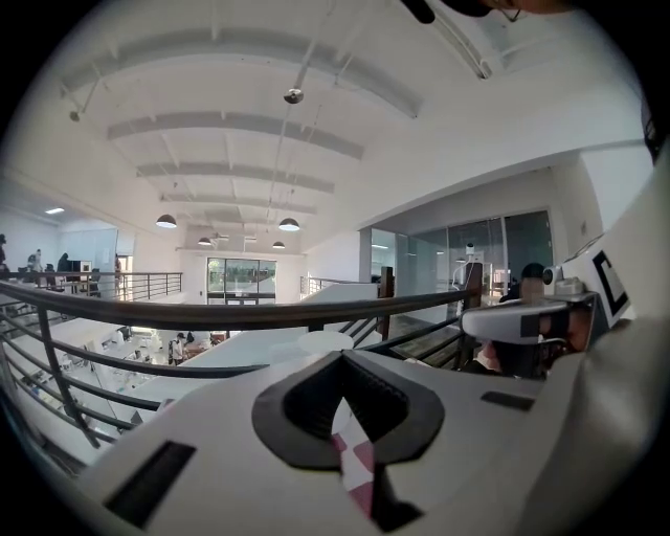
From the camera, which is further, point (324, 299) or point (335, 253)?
point (335, 253)

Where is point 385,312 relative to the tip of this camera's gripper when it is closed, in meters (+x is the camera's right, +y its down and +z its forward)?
(0.217, 0.144, 0.588)

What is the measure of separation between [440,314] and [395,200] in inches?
119.49

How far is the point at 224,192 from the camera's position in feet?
13.519

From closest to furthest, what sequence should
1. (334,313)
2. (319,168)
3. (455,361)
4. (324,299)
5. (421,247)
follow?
(334,313), (455,361), (324,299), (319,168), (421,247)

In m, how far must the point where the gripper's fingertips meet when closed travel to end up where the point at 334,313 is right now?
0.482

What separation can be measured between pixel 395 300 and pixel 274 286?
622.2 cm

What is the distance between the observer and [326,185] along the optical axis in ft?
14.090

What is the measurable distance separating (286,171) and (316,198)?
1496mm

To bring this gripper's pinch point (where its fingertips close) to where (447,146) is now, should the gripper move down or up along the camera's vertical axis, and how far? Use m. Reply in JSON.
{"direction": "up", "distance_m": 1.542}

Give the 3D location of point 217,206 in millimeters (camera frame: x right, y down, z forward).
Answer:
(-4354, -2300, 4716)

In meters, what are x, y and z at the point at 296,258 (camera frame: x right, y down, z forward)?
(-1.676, -0.491, 6.452)

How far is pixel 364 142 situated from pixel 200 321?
381.6cm

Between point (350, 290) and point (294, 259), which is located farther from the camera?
point (294, 259)

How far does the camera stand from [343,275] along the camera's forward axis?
13.848ft

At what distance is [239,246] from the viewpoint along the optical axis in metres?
5.613

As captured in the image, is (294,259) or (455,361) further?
(294,259)

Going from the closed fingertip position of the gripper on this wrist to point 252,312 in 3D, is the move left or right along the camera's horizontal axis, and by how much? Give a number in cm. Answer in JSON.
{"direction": "left", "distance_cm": 27.6}

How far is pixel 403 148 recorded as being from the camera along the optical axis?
2008 millimetres

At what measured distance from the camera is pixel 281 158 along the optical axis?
314.3 centimetres

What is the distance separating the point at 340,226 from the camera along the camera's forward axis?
13.104ft

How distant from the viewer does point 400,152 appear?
2.079 metres

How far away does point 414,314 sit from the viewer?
4195 mm

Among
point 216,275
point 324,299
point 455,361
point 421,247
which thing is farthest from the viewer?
point 216,275

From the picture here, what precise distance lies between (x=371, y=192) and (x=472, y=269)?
7.403 ft

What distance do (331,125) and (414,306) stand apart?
3.295 metres

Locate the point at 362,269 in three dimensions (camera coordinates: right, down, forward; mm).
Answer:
(606, -5, 3680)
